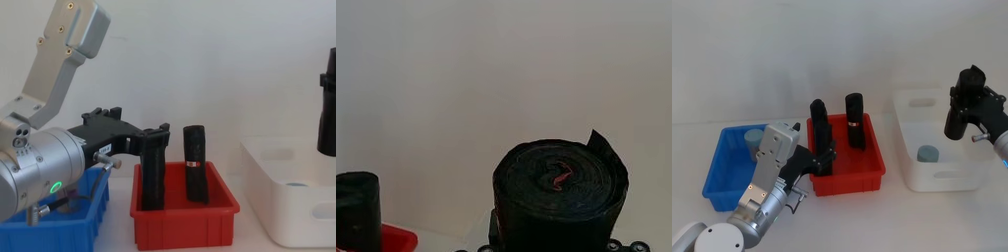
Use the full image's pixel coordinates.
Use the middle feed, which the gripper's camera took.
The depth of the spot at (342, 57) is 51.3 centimetres.
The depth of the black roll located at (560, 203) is 11.4 centimetres.
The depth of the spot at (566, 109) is 46.4 centimetres.
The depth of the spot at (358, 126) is 54.5 centimetres.
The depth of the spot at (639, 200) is 48.3 centimetres.
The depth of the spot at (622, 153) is 46.6 centimetres.
